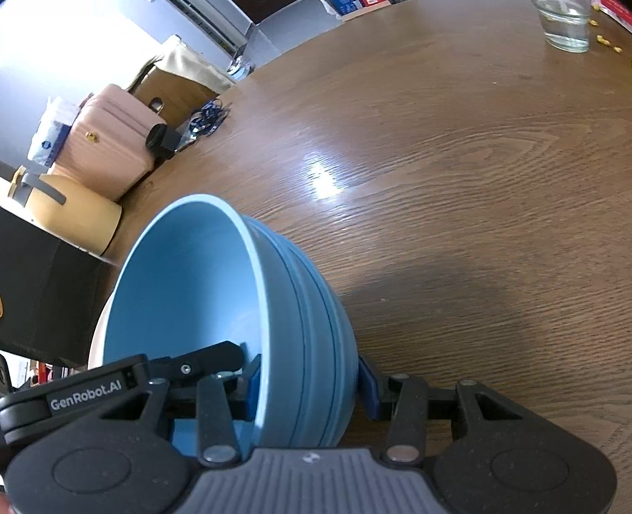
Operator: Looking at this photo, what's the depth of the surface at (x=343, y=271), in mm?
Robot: Somewhere near 258 millimeters.
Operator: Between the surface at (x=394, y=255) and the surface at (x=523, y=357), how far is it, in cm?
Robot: They're about 12.4 centimeters apart.
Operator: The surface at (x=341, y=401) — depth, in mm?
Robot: 101 millimeters from the camera.
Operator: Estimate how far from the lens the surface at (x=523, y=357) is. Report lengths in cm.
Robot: 15.7 centimeters from the camera.
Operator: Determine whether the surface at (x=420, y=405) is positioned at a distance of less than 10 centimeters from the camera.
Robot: yes
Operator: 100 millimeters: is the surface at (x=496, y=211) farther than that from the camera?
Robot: yes
